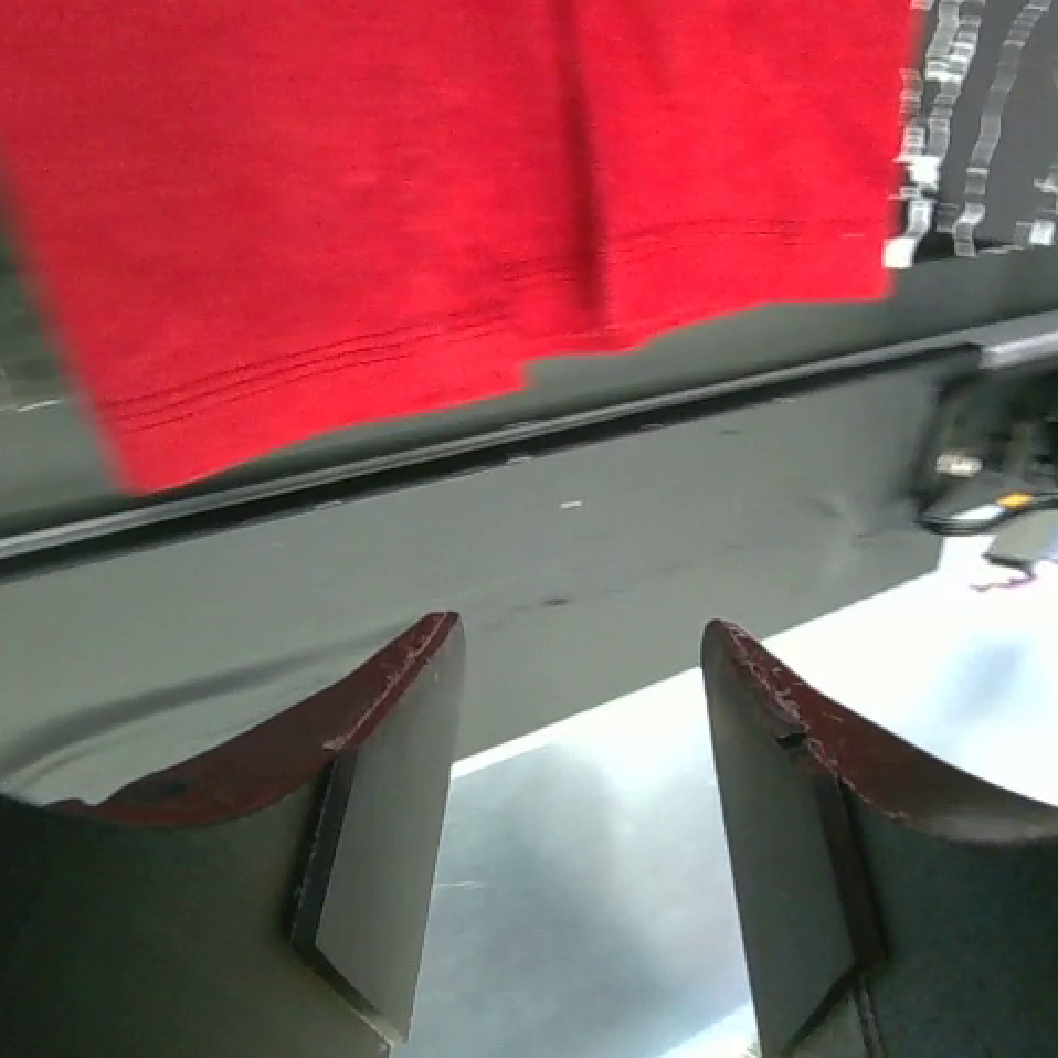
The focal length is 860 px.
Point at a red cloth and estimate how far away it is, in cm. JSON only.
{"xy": [303, 217], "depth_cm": 20.5}
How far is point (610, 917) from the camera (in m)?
0.438
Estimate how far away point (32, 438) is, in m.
0.206
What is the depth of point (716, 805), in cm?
44.1
